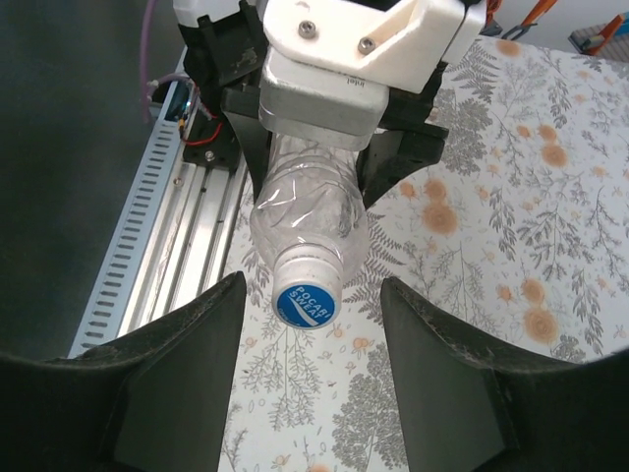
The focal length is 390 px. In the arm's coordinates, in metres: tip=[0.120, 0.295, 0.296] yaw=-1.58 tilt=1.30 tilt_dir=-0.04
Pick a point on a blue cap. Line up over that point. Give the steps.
Blue cap: at (305, 303)
Going straight down, the gripper lands at: (310, 288)
Gap right in the image ~ -0.001 m
Gap up in the image ~ -0.004 m
Image right, in the arm's axes = (cos(yaw), sin(yaw)) = (cos(-1.58), sin(-1.58)) = (-0.009, -1.000)
Image up, in the arm's axes = (-sin(yaw), cos(yaw)) = (1.000, -0.009)
Move = gap right * image right + gap up * image up = -0.001 * (-0.009, -1.000) + (-0.004) * (1.000, -0.009) = (-0.004, 0.001) m
Target = tip + move = (0.120, 0.295) + (-0.004, 0.001) = (0.116, 0.296) m
Distance to move = sqrt((-0.004)**2 + 0.001**2) = 0.004 m
Lined up already (within 0.02 m)? 0.004 < 0.02, so yes
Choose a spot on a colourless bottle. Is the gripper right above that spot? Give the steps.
Colourless bottle: at (310, 211)
Going straight down, the gripper lands at: (310, 288)
Gap right in the image ~ 0.001 m
Gap up in the image ~ 0.043 m
Image right, in the arm's axes = (cos(yaw), sin(yaw)) = (cos(-1.58), sin(-1.58)) = (-0.009, -1.000)
Image up, in the arm's axes = (-sin(yaw), cos(yaw)) = (1.000, -0.009)
Move = gap right * image right + gap up * image up = 0.001 * (-0.009, -1.000) + 0.043 * (1.000, -0.009) = (0.043, -0.001) m
Target = tip + move = (0.120, 0.295) + (0.043, -0.001) = (0.163, 0.294) m
Distance to move = sqrt(0.043**2 + (-0.001)**2) = 0.043 m
Lined up (within 0.02 m)? 0.043 >= 0.02, so no
